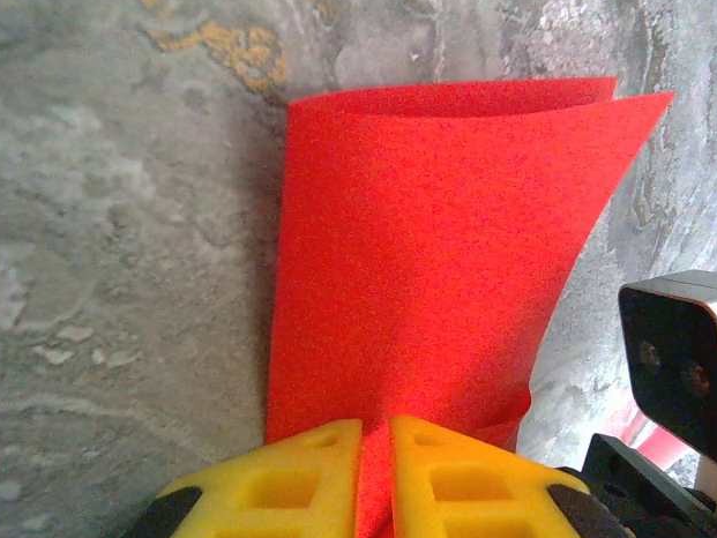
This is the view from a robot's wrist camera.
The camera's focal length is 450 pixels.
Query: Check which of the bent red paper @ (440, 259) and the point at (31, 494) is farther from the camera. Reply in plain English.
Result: The bent red paper @ (440, 259).
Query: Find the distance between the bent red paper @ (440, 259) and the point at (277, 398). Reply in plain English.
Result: Best guess: 3.7 cm.
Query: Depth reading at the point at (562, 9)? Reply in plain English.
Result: Approximately 8.3 cm.
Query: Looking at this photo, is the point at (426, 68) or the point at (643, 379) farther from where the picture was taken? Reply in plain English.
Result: It's the point at (643, 379).
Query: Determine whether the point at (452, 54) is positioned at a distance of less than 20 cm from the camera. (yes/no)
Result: yes
